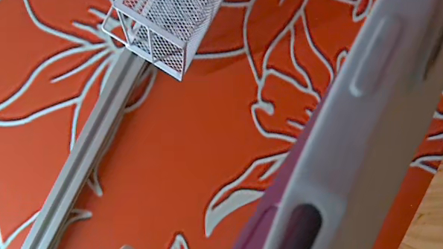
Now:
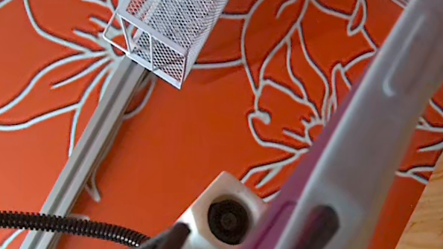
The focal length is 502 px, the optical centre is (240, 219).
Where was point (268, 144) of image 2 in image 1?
[272, 135]
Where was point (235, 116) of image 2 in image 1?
[238, 107]
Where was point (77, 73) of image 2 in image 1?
[77, 66]
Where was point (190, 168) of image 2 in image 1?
[193, 161]
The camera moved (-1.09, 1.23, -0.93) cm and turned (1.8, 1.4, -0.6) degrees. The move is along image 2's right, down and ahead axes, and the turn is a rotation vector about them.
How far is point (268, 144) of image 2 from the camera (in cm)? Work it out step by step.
Same point in image 1: (272, 135)
Lens distortion: small, but non-square pixels can throw off triangulation
Depth: about 71.4 cm
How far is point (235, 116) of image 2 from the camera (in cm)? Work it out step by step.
Same point in image 1: (238, 107)
Lens distortion: small, but non-square pixels can throw off triangulation
Depth: about 70.9 cm
